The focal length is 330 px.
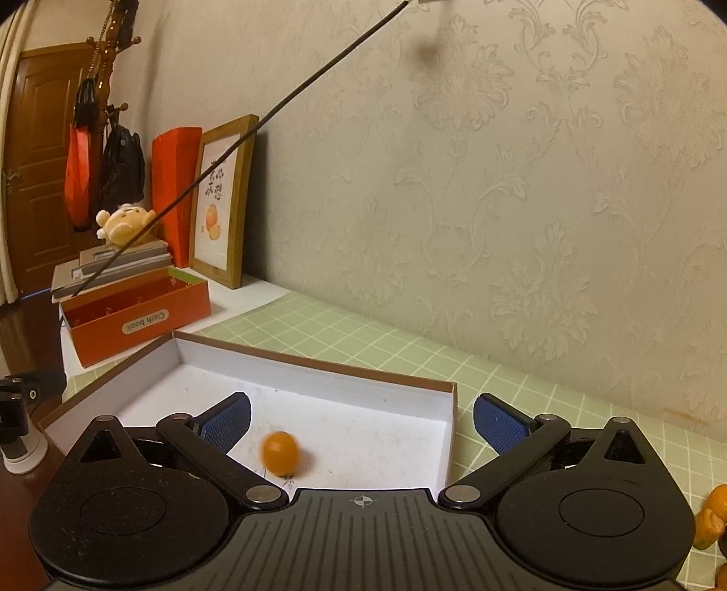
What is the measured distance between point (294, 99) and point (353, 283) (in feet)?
1.17

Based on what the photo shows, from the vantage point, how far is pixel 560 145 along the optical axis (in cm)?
29.5

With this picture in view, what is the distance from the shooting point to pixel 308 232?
590mm

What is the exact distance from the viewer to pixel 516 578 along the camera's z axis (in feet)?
0.11

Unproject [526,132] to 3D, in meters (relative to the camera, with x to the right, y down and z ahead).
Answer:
(0.186, -0.207, 0.315)

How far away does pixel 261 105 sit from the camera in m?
0.58

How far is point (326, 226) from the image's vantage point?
21.98 inches

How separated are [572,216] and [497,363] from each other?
0.21 meters

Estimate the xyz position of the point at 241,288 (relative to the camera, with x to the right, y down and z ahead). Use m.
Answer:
(-0.243, -0.051, 0.646)

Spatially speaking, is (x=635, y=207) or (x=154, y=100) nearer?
(x=635, y=207)

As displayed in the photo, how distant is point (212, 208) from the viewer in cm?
67.4

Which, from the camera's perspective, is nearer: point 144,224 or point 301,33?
point 301,33

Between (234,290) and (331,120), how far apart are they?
36.8 cm

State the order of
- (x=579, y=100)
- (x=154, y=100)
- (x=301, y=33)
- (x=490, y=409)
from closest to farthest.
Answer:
1. (x=490, y=409)
2. (x=579, y=100)
3. (x=301, y=33)
4. (x=154, y=100)

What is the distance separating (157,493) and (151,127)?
4.924ft

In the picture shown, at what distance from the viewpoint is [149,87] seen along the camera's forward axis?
3.293 ft

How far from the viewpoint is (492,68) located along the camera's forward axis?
1.008ft

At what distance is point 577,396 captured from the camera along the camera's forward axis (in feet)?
1.07

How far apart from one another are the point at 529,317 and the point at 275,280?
1.661 feet

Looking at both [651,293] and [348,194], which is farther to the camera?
[348,194]

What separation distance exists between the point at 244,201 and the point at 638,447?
0.66m

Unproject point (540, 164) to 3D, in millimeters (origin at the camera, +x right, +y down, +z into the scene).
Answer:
(199, -168, 318)

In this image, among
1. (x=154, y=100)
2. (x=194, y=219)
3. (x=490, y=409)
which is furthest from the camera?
(x=154, y=100)
